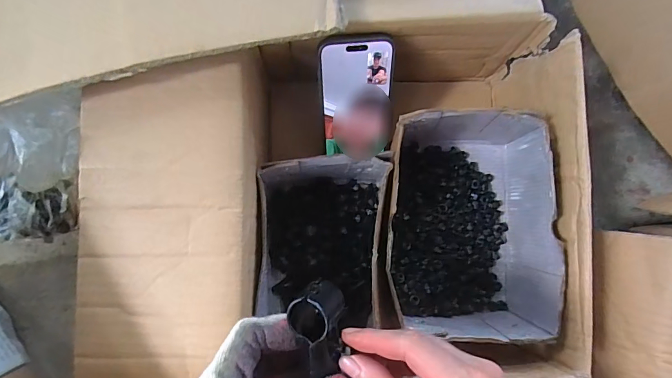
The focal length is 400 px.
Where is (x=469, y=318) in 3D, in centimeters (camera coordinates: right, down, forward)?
(14.2, 13.8, 42.6)

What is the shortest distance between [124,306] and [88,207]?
0.086 metres

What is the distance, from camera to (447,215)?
0.443 meters

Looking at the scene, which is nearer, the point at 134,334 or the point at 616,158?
the point at 134,334

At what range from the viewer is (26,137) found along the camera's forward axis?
0.303 m

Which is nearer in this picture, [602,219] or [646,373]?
[646,373]

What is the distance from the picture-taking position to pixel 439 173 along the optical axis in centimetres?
44.6

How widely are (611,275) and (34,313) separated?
62.1 centimetres

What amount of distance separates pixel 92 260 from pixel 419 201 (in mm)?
310

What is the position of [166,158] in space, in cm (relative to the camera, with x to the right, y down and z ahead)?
(-13.9, -2.5, 32.8)

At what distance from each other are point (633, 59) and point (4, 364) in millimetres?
743

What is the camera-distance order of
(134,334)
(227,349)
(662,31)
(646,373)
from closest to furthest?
(227,349) → (134,334) → (646,373) → (662,31)

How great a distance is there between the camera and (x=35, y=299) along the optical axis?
1.493 feet

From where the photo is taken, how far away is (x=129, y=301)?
322 millimetres

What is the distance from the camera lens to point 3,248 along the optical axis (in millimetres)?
444

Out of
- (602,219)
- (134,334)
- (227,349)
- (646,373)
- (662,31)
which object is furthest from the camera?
(602,219)

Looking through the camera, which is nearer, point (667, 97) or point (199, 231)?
point (199, 231)

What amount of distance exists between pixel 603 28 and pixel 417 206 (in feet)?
1.056

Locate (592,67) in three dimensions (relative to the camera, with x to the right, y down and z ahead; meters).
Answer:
(0.324, -0.153, 0.504)

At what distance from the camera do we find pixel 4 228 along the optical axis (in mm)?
424

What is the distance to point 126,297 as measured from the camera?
0.323 metres

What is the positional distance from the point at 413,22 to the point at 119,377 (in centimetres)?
38.7

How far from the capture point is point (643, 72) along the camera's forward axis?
46.8cm
